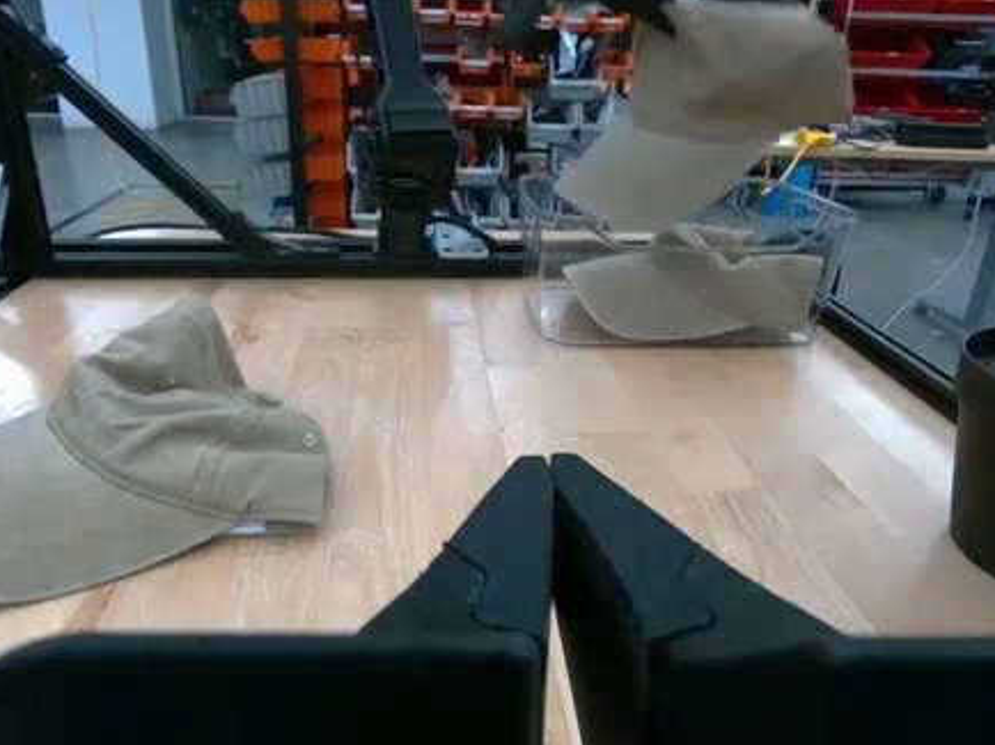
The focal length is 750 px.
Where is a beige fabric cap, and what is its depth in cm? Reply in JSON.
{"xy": [688, 292], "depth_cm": 57.4}
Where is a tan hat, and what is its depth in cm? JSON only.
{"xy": [746, 79], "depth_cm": 48.8}
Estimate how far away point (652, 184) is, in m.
0.55
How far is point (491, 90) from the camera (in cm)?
216.1
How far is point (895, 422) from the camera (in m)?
0.48
